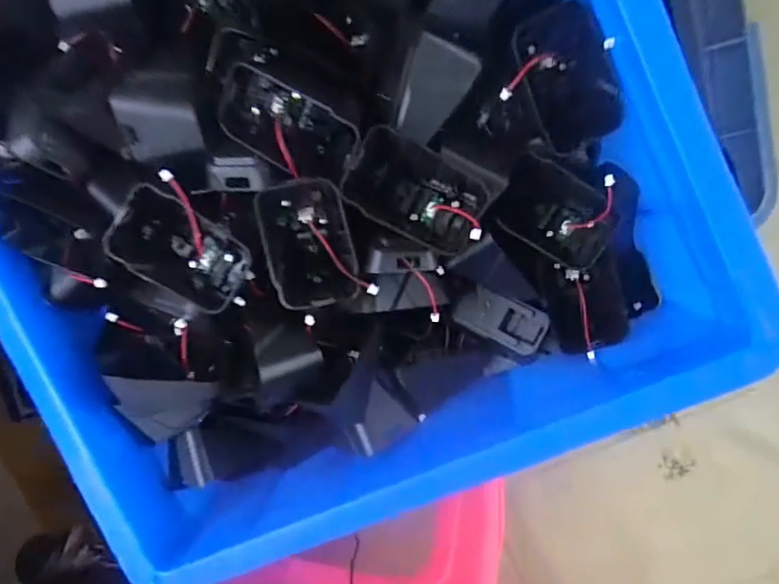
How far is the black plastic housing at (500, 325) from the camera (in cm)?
35.0
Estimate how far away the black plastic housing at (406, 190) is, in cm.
28.1
